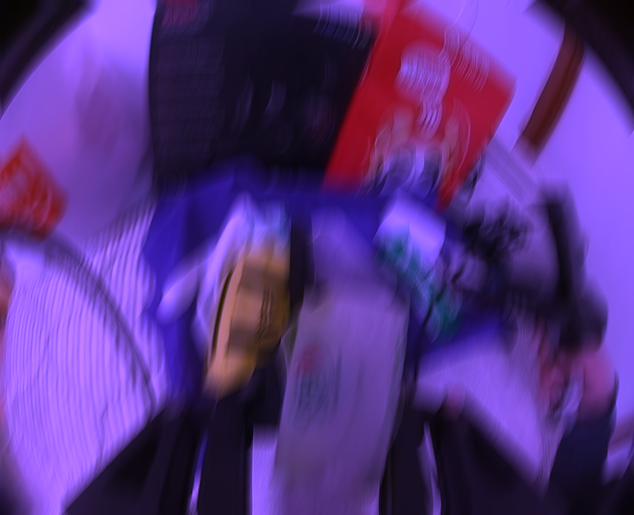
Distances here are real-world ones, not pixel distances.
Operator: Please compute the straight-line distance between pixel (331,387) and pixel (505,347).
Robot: 318 mm
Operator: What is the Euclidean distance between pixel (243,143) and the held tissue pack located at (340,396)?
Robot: 248 mm
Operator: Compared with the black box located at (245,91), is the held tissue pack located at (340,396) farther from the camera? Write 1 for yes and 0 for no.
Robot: 0
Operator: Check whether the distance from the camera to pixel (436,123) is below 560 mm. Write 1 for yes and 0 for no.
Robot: 1
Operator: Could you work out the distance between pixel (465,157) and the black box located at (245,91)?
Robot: 312 mm
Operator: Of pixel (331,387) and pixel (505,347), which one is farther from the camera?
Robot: pixel (505,347)
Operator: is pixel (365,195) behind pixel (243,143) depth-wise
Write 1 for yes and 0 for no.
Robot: 1
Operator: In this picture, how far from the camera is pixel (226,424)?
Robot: 59 mm
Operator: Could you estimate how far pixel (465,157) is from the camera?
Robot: 282 mm
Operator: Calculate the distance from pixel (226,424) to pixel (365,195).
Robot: 286 mm
